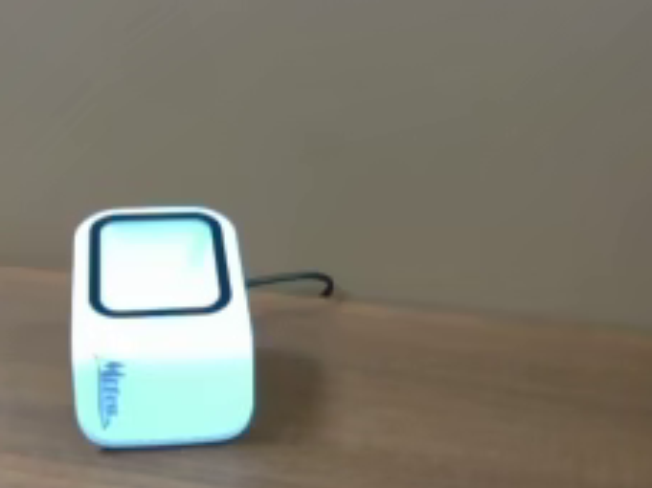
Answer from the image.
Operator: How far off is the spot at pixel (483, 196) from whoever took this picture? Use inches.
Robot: Around 24.1 inches.
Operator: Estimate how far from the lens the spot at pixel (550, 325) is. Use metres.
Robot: Close to 0.623 metres.
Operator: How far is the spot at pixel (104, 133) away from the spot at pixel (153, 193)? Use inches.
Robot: That's roughly 2.1 inches.
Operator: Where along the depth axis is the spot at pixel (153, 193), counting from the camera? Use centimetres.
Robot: It's 65.1 centimetres away.
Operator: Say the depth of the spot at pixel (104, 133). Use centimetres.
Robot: Close to 64.1 centimetres.
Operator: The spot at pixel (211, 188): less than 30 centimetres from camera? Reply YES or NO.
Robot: NO.
